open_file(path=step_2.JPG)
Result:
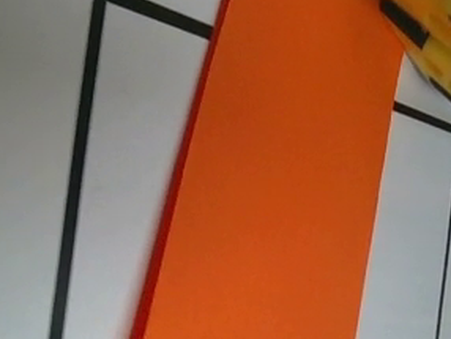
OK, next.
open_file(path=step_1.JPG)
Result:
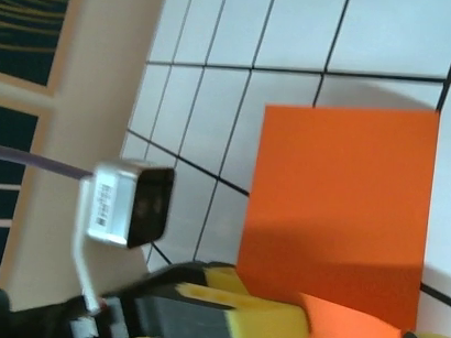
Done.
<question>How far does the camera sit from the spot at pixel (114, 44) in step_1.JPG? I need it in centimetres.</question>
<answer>About 66.6 cm.</answer>
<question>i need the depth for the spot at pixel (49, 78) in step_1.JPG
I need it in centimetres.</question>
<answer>About 64.3 cm.</answer>
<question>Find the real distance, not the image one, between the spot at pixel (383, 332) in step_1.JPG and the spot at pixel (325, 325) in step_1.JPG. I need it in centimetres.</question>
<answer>About 3.0 cm.</answer>
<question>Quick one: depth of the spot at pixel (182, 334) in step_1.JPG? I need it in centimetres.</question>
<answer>About 18.8 cm.</answer>
